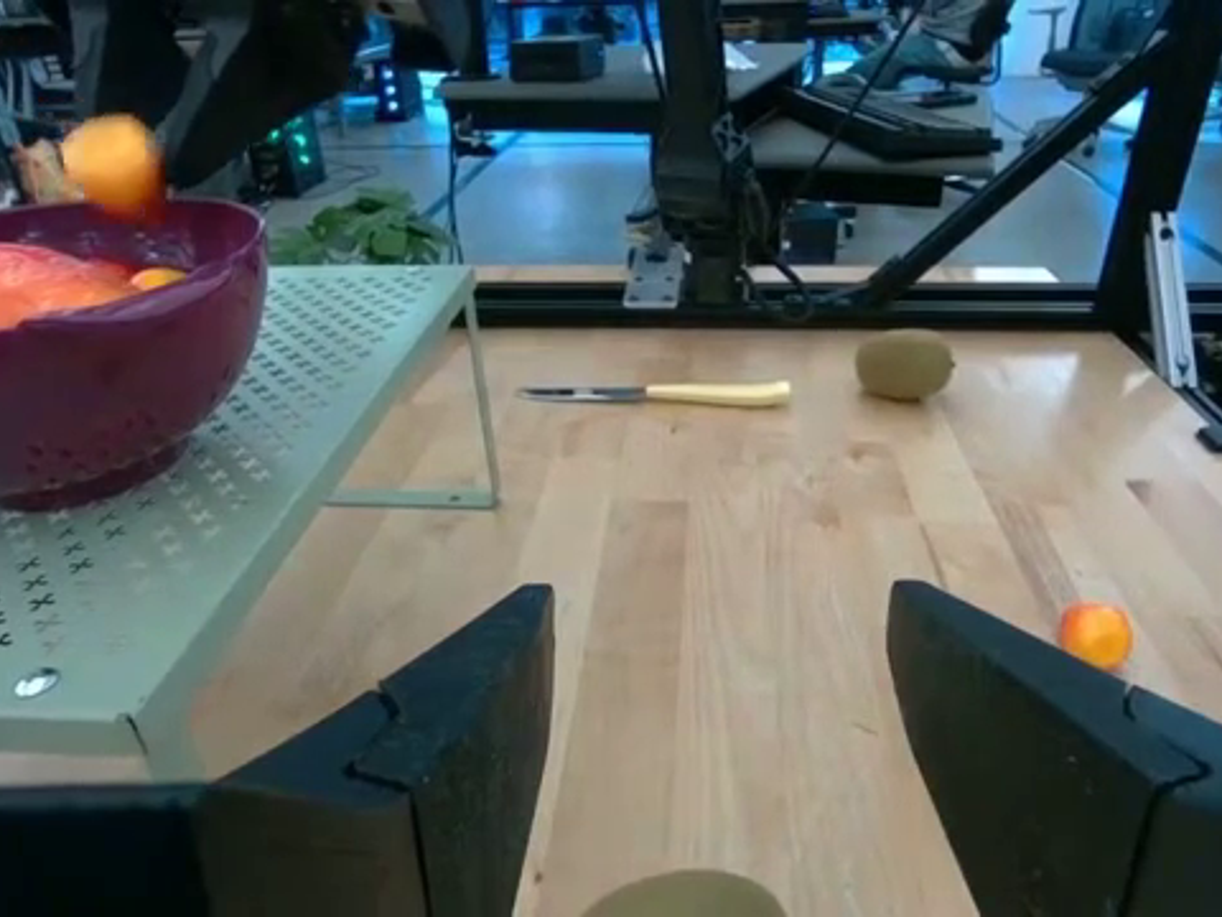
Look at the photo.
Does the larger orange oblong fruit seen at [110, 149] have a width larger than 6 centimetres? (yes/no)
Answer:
no
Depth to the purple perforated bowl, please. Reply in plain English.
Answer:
The image puts the purple perforated bowl at a depth of 21.1 centimetres.
